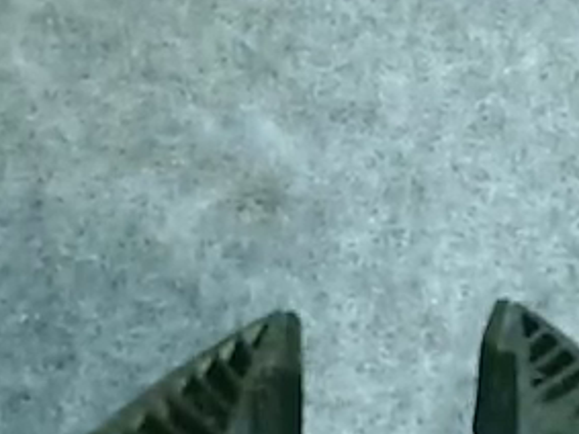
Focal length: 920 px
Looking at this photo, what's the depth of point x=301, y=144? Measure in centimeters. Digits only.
17.8

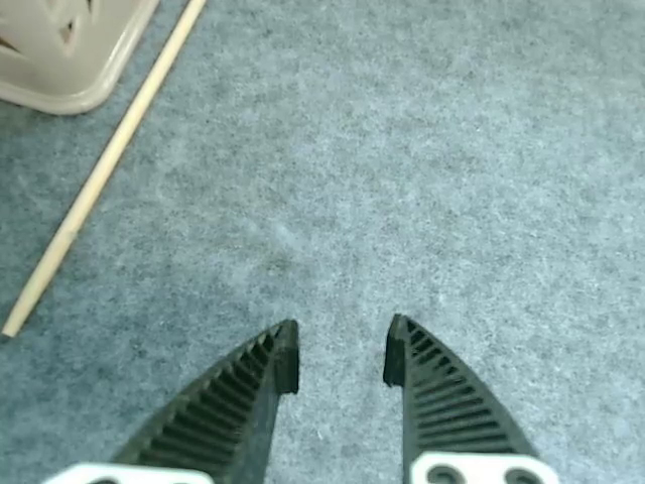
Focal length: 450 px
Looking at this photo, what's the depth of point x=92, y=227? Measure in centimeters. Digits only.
16.4

